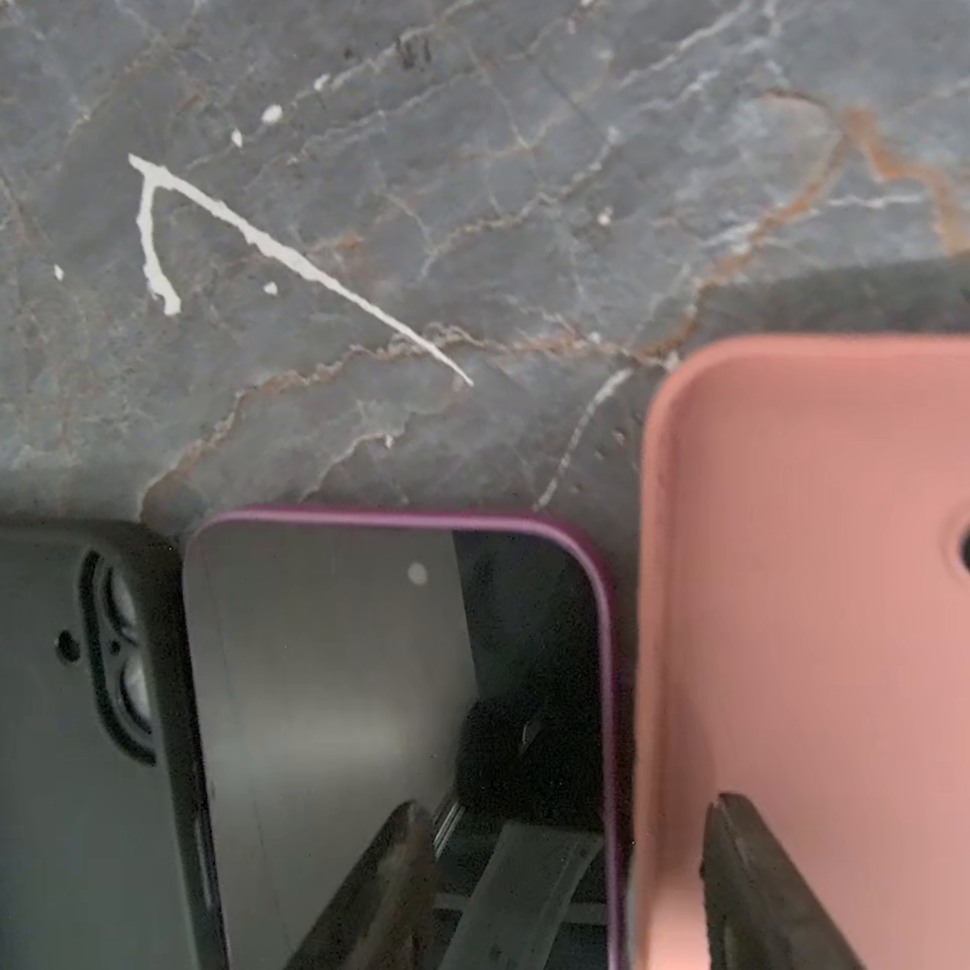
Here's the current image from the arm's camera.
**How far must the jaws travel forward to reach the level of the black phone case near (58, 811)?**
1.1 in.

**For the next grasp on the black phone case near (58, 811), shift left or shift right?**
Left.

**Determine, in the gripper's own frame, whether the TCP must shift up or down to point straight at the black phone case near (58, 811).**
Down.

